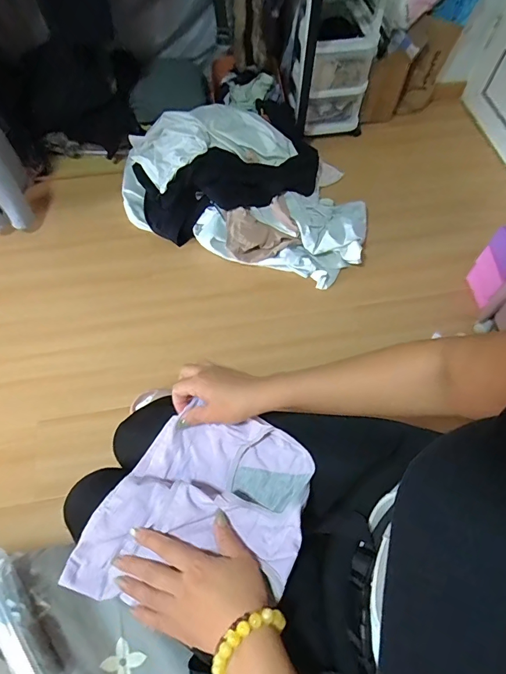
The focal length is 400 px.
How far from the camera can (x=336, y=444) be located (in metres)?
0.522

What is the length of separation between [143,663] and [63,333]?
0.931 metres

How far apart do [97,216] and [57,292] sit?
0.327 metres

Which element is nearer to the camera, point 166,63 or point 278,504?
point 278,504

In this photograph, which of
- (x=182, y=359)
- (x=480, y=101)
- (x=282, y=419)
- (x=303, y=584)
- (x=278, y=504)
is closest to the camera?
(x=303, y=584)

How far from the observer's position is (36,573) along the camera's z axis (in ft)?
1.765

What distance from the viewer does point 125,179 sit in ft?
4.591

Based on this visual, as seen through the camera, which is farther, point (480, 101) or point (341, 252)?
point (480, 101)

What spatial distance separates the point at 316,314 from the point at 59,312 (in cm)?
78.3

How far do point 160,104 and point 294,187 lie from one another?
0.610m

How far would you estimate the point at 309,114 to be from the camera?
1492 millimetres

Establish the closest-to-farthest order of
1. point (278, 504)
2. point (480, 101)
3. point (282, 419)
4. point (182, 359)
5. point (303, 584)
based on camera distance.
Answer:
point (303, 584) < point (278, 504) < point (282, 419) < point (182, 359) < point (480, 101)

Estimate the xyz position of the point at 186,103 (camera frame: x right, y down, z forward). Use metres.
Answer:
(-0.249, -0.881, 1.522)

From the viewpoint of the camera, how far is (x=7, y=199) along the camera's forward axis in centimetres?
124.5

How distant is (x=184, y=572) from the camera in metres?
0.422

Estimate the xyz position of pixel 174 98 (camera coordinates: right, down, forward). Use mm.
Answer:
(-292, -886, 1497)

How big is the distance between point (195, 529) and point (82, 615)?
0.611ft

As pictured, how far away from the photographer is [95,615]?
49.7 cm

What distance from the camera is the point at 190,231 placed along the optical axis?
4.183ft

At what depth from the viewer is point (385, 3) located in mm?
1428

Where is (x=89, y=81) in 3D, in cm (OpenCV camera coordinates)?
(-56.1, -87.9, 138.8)

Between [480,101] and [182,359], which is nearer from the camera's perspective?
[182,359]

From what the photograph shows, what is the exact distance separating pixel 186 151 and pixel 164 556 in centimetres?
125.0
